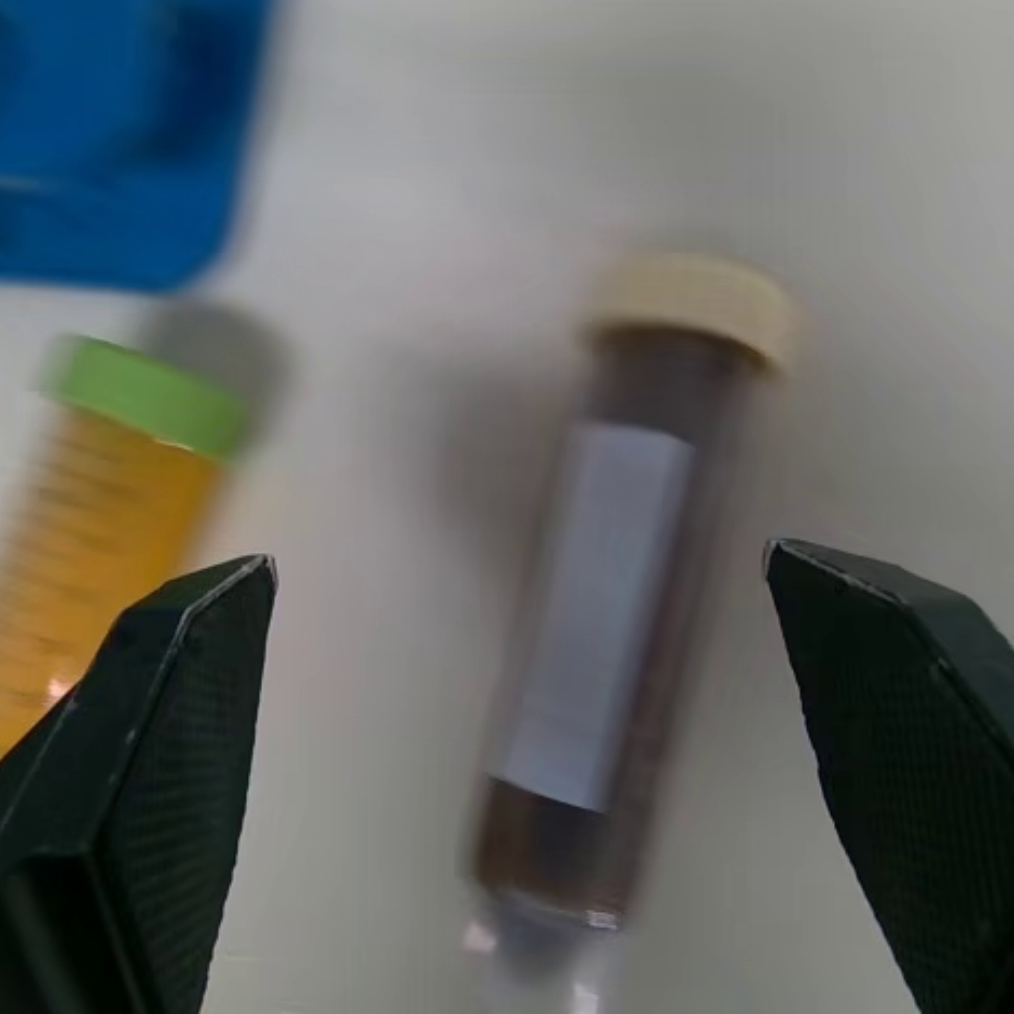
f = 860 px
Give your best guess for how wide the green cap is. Answer: Just about 12 mm.
Report the longest visible dimension of the green cap. Answer: 35 mm, roughly.
How much is the width of the brown tube? Answer: I'd say 25 mm.
Guess the length of the brown tube. Answer: It's 102 mm long.
